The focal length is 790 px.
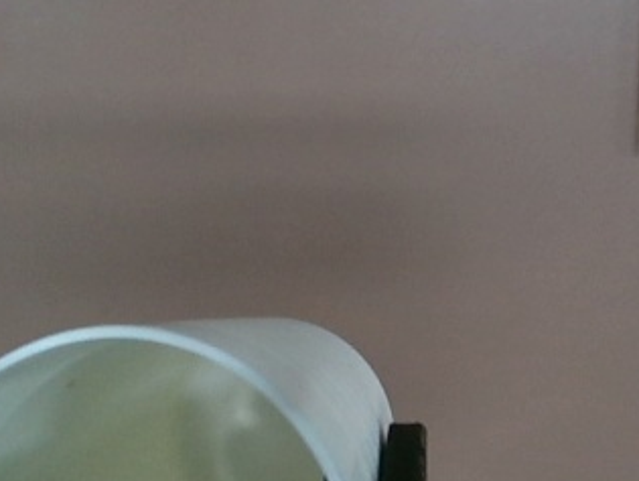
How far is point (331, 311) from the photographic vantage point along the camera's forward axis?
65.5 centimetres

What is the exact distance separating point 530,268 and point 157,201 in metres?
0.30

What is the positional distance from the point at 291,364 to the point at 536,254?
495 millimetres

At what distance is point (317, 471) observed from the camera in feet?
0.71

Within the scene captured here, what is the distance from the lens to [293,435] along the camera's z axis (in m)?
0.22

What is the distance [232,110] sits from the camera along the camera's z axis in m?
0.62

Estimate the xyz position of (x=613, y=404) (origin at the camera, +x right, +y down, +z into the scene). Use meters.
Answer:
(0.245, 0.138, 0.639)

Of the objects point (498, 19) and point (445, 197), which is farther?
point (445, 197)

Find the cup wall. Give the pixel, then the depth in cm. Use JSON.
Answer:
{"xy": [124, 469], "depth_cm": 20.5}

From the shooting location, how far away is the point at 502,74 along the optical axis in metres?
0.58

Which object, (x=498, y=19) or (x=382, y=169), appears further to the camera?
(x=382, y=169)

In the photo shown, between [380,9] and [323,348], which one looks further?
[380,9]

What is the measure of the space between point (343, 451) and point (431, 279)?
50.9cm

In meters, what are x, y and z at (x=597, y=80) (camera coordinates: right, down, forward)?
(0.212, -0.122, 0.572)

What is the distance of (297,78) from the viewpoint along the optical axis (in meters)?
0.61

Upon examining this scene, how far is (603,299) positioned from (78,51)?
1.507 feet

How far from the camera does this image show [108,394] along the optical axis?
0.20 m

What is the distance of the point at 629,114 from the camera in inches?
22.62
